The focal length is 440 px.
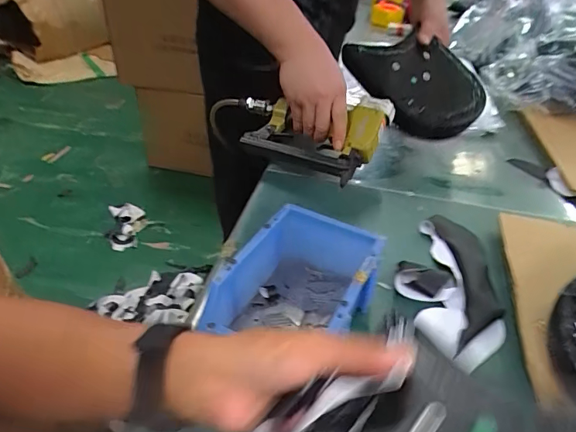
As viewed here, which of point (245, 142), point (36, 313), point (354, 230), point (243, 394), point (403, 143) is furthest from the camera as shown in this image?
point (403, 143)

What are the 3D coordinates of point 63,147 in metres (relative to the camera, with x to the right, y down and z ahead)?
(-1.052, -0.322, 2.046)

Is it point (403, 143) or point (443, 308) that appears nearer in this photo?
point (443, 308)

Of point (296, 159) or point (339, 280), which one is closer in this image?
point (339, 280)

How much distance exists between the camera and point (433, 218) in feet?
1.936

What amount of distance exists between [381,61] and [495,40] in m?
0.479

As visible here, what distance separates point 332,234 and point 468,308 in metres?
0.168

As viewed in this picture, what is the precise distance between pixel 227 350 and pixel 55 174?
6.832 ft

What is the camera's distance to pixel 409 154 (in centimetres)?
74.3

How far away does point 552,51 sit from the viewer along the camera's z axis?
842mm

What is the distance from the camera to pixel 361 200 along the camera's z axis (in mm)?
654

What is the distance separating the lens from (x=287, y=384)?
0.257 m

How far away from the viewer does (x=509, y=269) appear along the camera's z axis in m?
0.506

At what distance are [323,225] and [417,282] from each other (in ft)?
0.413

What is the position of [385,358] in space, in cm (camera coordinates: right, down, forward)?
(5.6, 8.2, 25.1)

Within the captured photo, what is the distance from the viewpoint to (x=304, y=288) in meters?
0.493

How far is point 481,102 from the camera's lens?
69.6 cm

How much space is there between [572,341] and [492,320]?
0.330ft

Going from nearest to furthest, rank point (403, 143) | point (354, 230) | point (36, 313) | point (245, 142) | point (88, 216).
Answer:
point (36, 313)
point (354, 230)
point (245, 142)
point (403, 143)
point (88, 216)

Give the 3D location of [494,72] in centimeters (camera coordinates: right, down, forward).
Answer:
(45.8, -31.9, 96.6)

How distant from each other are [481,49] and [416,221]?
0.687 m

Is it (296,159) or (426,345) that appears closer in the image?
(426,345)

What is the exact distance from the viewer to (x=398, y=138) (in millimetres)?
783
